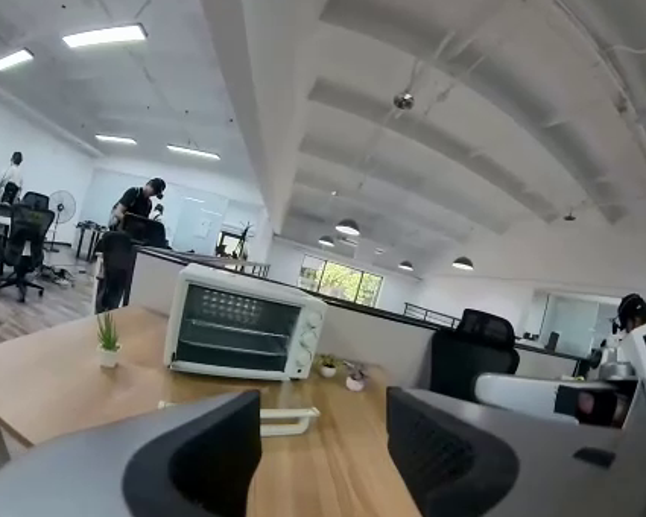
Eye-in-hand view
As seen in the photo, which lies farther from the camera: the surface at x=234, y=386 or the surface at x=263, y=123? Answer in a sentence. The more distant is the surface at x=263, y=123.
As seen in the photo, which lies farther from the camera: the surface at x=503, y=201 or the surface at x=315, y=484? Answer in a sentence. The more distant is the surface at x=503, y=201.
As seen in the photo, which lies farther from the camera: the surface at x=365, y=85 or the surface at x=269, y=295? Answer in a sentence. The more distant is the surface at x=365, y=85.
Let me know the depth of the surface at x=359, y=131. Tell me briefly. 3.56 meters, roughly.
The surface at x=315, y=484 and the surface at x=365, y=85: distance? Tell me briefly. About 3.76 meters apart.
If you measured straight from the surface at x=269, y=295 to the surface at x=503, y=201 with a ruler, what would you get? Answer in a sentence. It comes to 5.37 meters.
